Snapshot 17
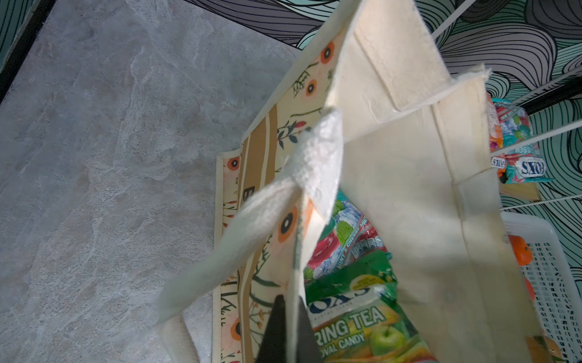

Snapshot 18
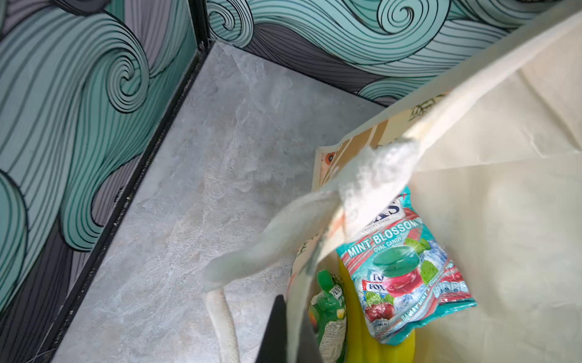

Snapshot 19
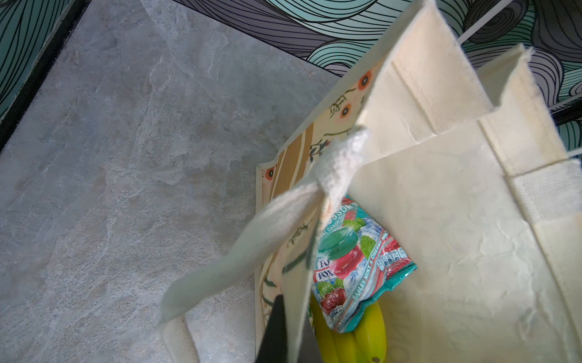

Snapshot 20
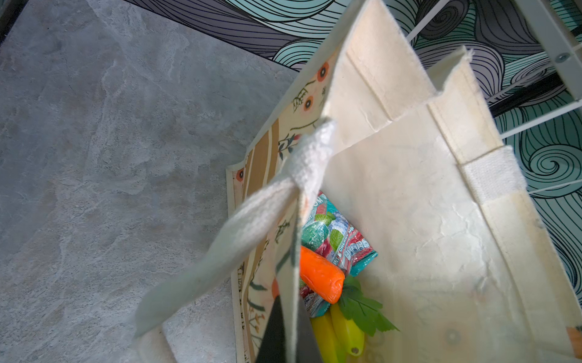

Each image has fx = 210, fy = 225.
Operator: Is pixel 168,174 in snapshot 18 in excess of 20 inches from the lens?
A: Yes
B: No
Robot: B
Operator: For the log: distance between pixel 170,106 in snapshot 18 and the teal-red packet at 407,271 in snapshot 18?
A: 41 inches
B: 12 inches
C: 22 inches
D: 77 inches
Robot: C
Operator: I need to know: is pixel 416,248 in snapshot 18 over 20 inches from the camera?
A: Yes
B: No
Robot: B
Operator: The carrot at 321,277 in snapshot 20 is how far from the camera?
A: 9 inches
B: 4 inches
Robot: A
